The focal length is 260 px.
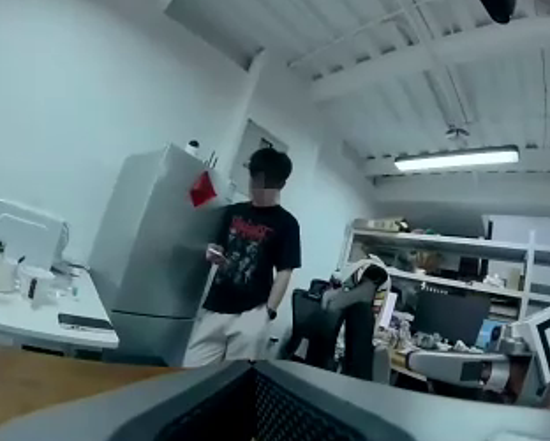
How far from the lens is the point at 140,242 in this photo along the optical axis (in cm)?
112.2

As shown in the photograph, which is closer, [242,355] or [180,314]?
[242,355]

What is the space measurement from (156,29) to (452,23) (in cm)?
214.9

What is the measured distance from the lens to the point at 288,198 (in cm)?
241.2

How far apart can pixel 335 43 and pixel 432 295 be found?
230.2 cm

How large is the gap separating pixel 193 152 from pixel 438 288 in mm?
2626

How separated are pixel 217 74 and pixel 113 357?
7.061ft

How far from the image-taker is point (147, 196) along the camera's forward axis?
115.3 centimetres

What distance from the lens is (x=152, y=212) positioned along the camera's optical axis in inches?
45.68

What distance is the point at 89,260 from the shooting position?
139.3 cm

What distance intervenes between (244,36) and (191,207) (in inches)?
69.84

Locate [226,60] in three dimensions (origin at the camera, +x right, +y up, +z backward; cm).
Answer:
(-39.5, 139.3, -210.2)

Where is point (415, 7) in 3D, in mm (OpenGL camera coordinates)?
(983, 1447, -1466)

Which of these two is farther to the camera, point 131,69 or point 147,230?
point 131,69

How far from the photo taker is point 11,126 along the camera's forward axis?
1.09 meters

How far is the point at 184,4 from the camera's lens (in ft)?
5.93

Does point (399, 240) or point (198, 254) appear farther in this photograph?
point (399, 240)

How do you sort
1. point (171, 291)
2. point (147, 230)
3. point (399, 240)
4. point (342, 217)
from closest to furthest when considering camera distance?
1. point (147, 230)
2. point (171, 291)
3. point (399, 240)
4. point (342, 217)

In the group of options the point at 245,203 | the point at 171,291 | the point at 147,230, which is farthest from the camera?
the point at 245,203

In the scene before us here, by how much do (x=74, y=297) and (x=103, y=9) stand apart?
1966 millimetres

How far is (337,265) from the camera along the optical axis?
3.38 metres

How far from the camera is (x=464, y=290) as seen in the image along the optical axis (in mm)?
2361

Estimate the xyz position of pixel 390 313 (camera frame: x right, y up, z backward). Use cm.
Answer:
(114.3, -89.2, -244.2)
